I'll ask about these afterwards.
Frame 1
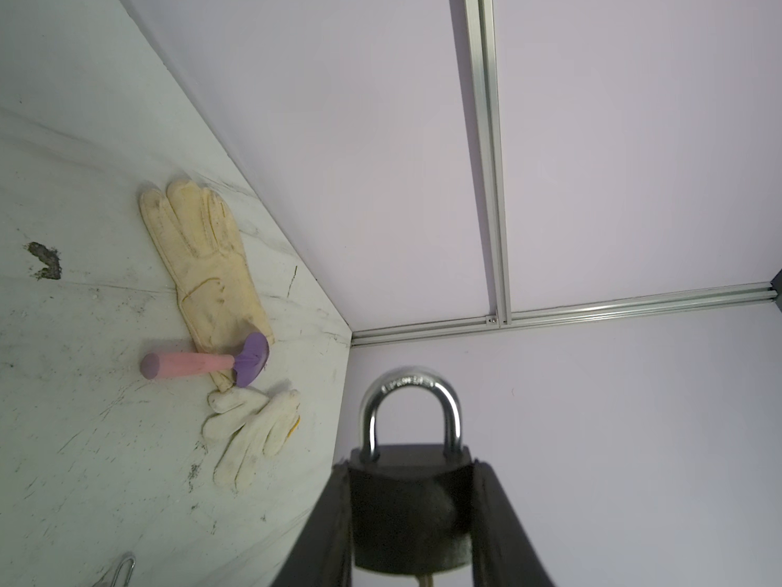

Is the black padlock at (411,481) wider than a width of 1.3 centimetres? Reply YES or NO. YES.
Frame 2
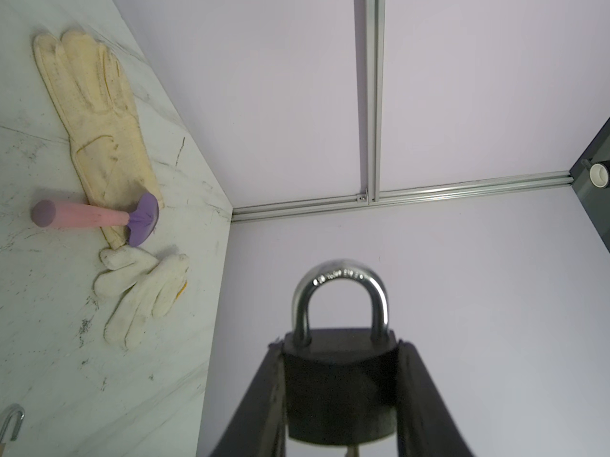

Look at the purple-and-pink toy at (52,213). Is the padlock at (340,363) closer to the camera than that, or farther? Closer.
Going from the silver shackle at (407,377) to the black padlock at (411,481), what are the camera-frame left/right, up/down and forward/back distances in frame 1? 0.1 centimetres to the right / 2.3 centimetres down / 0.6 centimetres back.
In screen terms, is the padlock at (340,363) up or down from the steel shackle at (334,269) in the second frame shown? Down.
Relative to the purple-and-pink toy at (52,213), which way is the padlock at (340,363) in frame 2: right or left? Right.
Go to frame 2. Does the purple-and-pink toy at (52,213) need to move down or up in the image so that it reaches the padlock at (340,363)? Down.
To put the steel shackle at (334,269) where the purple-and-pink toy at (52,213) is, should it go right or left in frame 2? Left.
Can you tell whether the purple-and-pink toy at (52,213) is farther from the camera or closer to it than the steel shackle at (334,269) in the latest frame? Farther.
